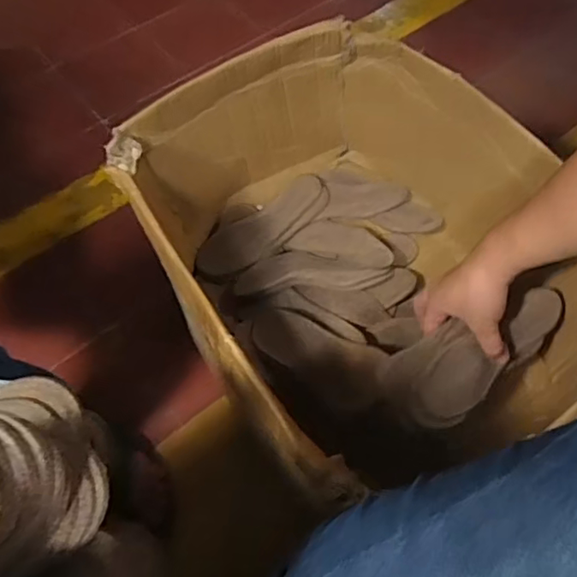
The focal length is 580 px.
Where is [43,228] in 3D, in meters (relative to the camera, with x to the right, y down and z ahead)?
(-0.421, -0.106, 1.026)

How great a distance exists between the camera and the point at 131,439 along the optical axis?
0.79 meters

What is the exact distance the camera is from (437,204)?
3.080 feet

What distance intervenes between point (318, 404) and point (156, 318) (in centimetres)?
29.8

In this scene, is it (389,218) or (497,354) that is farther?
(389,218)

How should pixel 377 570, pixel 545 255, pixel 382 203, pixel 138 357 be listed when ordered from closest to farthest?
pixel 377 570 → pixel 545 255 → pixel 138 357 → pixel 382 203

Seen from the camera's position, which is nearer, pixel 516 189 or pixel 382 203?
pixel 516 189

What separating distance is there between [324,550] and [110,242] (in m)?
0.81

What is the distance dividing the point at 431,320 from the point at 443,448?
20.2 centimetres

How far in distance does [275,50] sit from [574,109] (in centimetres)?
73.4

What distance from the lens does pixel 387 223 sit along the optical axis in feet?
3.17

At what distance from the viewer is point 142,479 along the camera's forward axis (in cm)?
78.6

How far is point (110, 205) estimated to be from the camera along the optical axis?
105.7 centimetres

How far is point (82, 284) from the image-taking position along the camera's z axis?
97.0 centimetres

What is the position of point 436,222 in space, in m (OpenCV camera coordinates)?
(0.242, -0.109, 0.928)

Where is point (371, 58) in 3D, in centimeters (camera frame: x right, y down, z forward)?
(11.8, -32.5, 79.7)

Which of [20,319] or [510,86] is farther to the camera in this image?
[510,86]

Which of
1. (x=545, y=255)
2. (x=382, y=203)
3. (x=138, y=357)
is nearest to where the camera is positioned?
(x=545, y=255)

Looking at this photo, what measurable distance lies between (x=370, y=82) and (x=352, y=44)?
81mm

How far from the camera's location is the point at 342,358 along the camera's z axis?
77.3cm

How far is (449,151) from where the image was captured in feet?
2.72

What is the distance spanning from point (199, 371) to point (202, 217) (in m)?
0.25

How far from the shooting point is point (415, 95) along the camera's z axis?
802mm
